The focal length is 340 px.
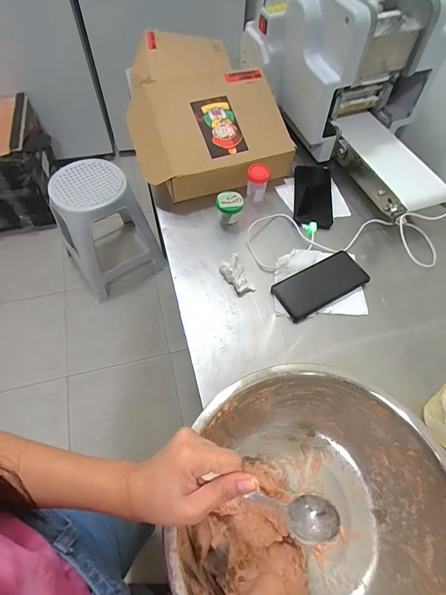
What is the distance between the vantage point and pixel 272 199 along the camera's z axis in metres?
0.696

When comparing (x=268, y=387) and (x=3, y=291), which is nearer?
(x=268, y=387)

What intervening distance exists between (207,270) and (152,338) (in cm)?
83.3

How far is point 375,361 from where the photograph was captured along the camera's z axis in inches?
21.88

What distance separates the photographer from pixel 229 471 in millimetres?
283

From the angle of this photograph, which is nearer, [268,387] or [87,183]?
[268,387]

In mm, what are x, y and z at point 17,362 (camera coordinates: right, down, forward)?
(-803, 253, 1328)

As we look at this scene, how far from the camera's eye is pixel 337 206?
68.5cm

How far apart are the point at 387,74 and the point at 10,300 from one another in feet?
5.015

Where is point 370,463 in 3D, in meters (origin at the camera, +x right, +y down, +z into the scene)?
(0.191, 0.214, 0.439)

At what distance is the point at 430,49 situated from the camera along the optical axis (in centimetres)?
59.9

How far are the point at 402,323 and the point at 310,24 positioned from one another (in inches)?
21.07

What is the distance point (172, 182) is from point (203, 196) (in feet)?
0.277

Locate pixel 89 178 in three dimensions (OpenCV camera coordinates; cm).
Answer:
(-48.7, -43.3, 123.7)

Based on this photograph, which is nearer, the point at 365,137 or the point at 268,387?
the point at 268,387

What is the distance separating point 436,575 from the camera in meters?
0.333

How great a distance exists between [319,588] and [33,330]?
1.374 meters

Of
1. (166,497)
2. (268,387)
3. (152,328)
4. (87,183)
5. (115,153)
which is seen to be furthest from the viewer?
(115,153)

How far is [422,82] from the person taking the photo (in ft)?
2.187

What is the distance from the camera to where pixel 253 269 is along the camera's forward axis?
0.611 metres

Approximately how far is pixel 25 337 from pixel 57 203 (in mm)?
585

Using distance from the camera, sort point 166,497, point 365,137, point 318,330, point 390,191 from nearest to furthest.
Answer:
point 166,497, point 318,330, point 390,191, point 365,137

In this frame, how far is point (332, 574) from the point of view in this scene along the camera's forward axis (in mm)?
397
